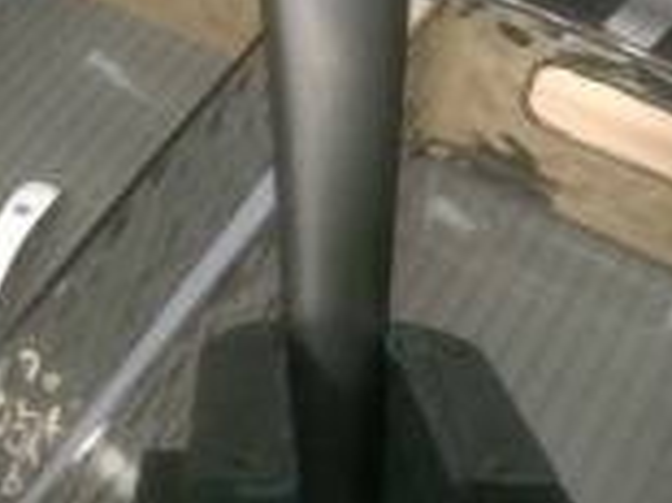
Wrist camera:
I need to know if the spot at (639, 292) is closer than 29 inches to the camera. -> yes
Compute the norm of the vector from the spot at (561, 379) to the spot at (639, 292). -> ~1.9 inches
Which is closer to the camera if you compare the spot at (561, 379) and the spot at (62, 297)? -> the spot at (62, 297)
